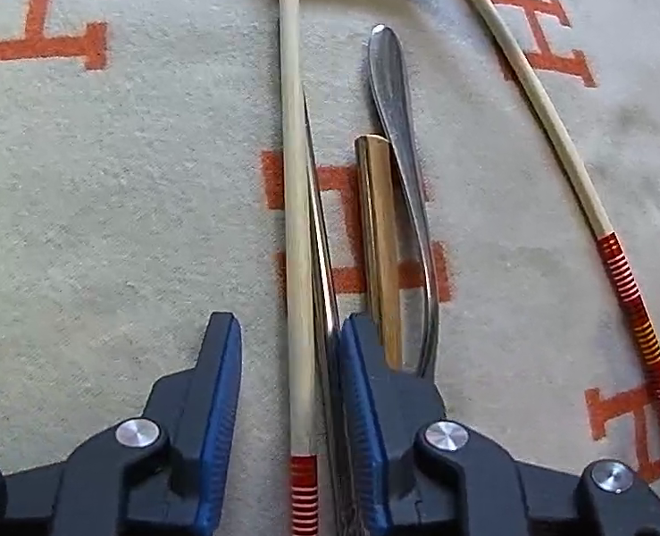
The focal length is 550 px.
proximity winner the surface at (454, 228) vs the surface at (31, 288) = the surface at (31, 288)
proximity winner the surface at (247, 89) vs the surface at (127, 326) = the surface at (127, 326)
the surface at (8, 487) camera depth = 0.069 m
